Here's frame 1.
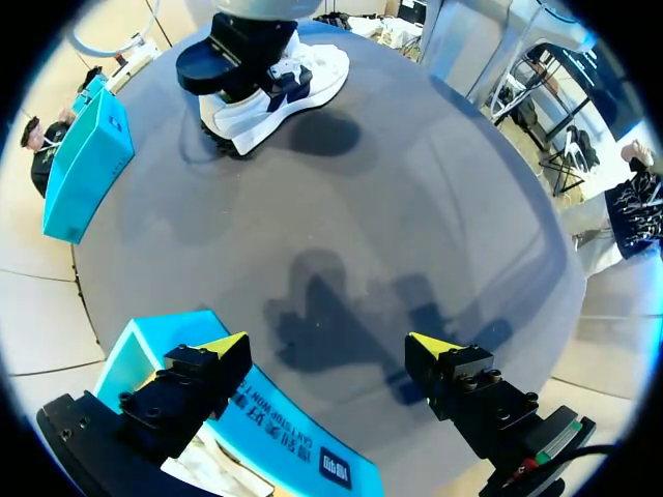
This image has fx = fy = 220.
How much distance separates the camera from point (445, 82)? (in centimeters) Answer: 33.5 centimetres
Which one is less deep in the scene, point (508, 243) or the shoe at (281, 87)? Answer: The shoe at (281, 87)
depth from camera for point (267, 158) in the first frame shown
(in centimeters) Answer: 29.7 centimetres
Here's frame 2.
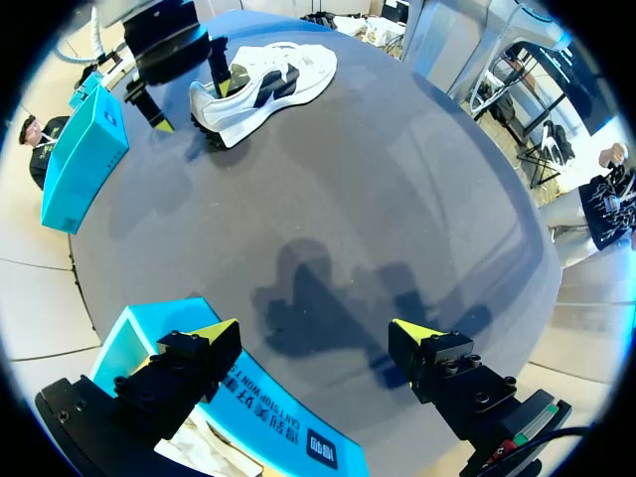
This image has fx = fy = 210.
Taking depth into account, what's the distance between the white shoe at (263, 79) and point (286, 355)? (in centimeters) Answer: 38.6 centimetres
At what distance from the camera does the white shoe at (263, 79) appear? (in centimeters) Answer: 22.6 centimetres
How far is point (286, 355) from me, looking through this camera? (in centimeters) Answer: 25.3 centimetres
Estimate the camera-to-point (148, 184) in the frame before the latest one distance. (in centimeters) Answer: 29.4 centimetres
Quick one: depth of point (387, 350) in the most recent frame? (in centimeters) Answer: 25.4 centimetres
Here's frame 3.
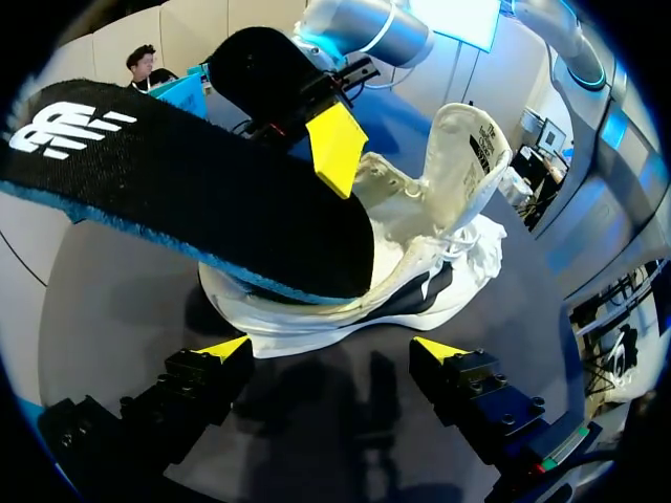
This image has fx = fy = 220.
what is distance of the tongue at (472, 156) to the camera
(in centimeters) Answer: 10.6 centimetres
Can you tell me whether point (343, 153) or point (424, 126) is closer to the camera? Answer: Point (343, 153)
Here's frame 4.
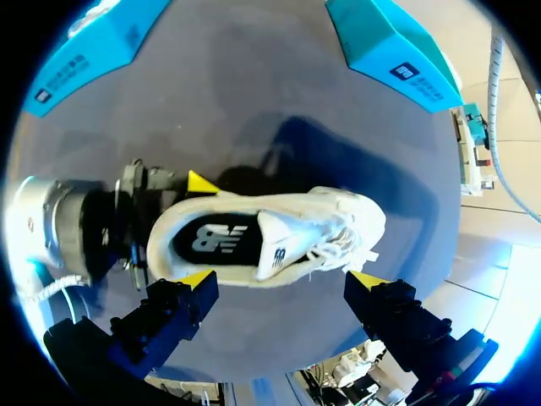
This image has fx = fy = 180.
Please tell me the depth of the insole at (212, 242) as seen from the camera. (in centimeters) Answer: 17.6 centimetres
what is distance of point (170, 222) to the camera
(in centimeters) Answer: 11.4 centimetres
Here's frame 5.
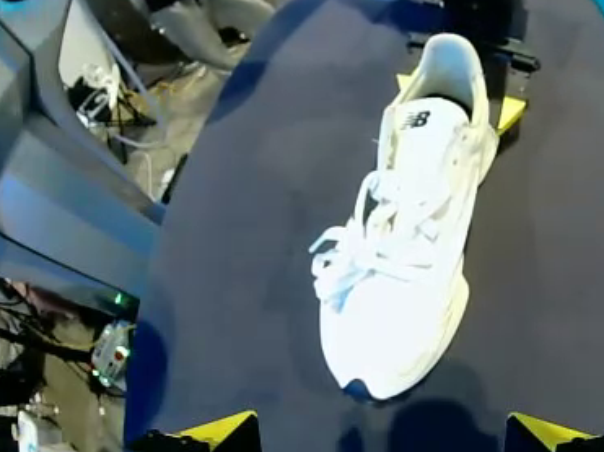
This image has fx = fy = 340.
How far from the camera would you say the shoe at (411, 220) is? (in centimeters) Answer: 22.2 centimetres
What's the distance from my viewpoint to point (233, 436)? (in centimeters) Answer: 8.7 centimetres
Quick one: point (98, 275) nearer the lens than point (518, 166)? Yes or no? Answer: No
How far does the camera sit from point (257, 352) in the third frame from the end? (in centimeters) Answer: 16.1 centimetres
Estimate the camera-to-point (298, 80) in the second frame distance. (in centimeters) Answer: 26.9 centimetres
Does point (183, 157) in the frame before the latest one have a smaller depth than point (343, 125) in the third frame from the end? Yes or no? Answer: No
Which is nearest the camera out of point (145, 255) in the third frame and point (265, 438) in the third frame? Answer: Point (265, 438) in the third frame
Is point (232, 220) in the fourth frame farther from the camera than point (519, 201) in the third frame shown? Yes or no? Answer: No
